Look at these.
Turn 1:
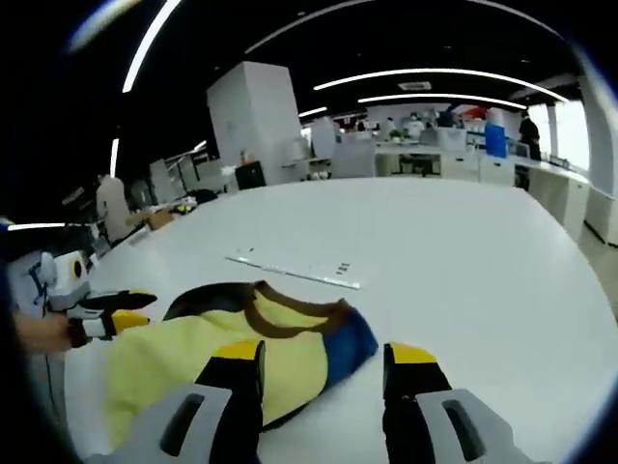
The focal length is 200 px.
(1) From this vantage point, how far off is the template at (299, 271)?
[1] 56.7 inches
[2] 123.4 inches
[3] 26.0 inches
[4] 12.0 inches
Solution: [4] 12.0 inches
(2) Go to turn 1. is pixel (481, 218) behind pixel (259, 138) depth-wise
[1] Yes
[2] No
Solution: [2] No
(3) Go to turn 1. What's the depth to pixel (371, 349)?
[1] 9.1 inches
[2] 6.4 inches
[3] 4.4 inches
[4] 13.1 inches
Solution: [2] 6.4 inches
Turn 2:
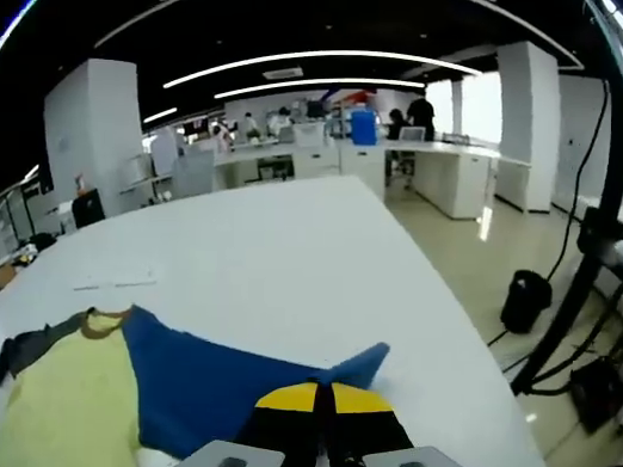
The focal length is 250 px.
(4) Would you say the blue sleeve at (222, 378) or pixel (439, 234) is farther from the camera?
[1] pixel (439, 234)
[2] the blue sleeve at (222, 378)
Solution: [1] pixel (439, 234)
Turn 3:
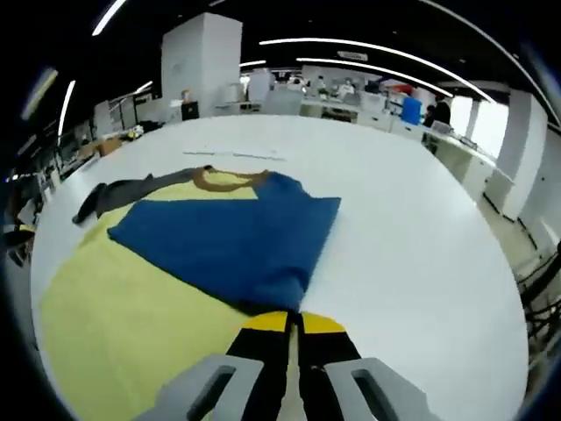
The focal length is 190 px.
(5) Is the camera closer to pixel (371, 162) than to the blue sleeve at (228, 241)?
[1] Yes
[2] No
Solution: [2] No
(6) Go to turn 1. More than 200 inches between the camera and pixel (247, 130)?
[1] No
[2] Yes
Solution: [1] No
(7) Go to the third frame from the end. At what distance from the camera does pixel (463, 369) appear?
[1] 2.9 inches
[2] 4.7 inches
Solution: [2] 4.7 inches
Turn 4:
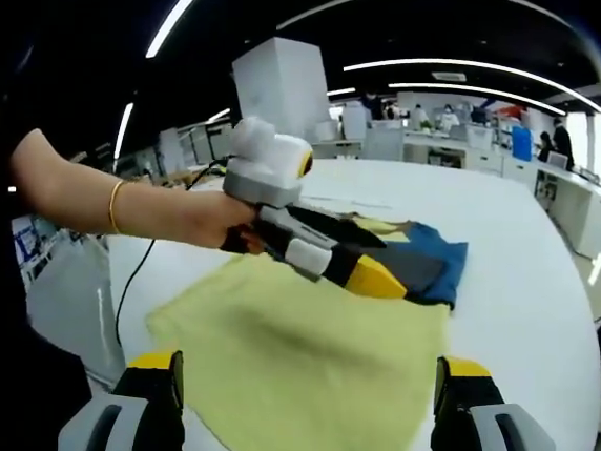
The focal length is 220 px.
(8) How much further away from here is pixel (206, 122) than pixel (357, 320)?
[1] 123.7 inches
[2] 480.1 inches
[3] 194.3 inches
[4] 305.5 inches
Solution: [3] 194.3 inches
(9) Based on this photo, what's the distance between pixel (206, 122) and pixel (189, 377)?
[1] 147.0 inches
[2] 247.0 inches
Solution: [2] 247.0 inches
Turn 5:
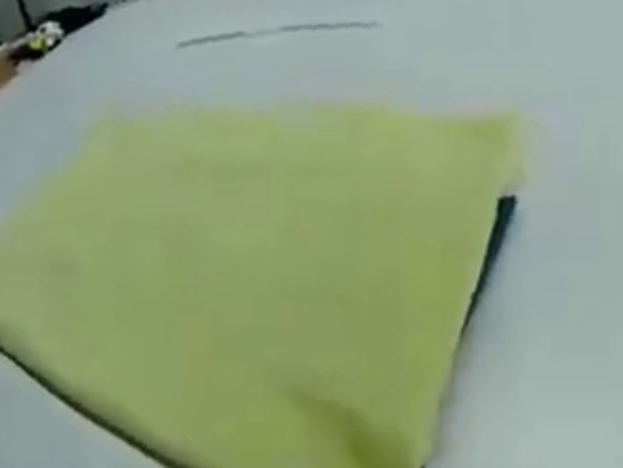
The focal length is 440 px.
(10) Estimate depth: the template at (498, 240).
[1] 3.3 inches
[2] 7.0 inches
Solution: [2] 7.0 inches
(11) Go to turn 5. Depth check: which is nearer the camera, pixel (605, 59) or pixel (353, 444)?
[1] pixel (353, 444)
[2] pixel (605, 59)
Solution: [1] pixel (353, 444)
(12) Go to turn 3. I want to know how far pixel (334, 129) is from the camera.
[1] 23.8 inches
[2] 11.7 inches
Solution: [1] 23.8 inches
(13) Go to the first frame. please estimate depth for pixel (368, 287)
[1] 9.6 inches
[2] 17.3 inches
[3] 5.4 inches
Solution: [1] 9.6 inches
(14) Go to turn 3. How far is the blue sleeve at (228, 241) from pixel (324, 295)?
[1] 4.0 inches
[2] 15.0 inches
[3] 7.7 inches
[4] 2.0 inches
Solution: [1] 4.0 inches
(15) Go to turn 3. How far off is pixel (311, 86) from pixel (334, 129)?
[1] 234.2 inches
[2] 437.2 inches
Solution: [1] 234.2 inches
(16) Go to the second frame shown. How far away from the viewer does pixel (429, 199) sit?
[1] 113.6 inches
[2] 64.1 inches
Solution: [1] 113.6 inches
